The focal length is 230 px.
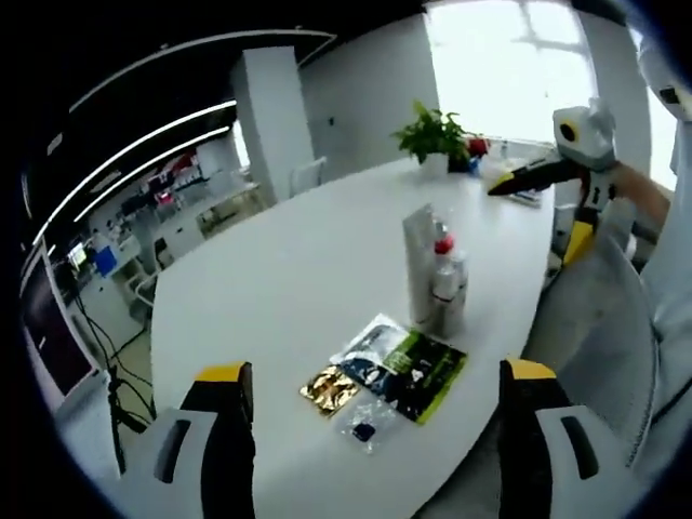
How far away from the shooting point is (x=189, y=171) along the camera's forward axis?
3.595 meters

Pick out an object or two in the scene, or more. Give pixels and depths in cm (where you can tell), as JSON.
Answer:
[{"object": "gold foil sachet", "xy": [330, 389], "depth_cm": 27.4}, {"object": "dark blue-and-white sachet", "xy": [370, 348], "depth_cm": 32.2}, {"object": "green-and-black sachet", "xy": [425, 371], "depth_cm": 27.3}, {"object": "small clear packet", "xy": [361, 425]}]

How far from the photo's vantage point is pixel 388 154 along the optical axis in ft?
8.493

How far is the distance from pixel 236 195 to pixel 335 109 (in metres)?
1.750

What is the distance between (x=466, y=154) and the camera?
96.1 cm

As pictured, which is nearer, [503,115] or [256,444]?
[256,444]

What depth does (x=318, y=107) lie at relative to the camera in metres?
2.651

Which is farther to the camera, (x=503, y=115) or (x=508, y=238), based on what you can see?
(x=503, y=115)

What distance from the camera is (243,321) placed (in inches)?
16.15

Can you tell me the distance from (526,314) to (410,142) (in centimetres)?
96.7

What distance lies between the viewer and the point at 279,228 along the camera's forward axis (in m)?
0.806

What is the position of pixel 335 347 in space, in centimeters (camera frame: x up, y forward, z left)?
(-12.5, 33.4, 4.9)

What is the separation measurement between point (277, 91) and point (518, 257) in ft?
9.328

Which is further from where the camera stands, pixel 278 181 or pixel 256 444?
pixel 278 181

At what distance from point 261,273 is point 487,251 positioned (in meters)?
0.564

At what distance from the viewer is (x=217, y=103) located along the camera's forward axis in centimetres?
289.8

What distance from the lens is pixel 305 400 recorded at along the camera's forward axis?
263 mm

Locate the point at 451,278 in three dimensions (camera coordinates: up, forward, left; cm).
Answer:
(-1.5, 25.5, -9.7)
